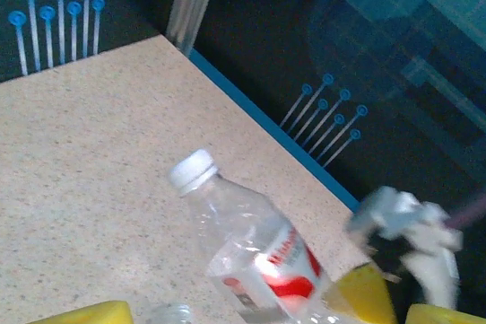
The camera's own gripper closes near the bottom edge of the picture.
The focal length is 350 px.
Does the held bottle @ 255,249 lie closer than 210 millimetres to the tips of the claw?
yes
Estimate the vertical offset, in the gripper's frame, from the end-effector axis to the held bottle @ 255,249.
down by 56 millimetres
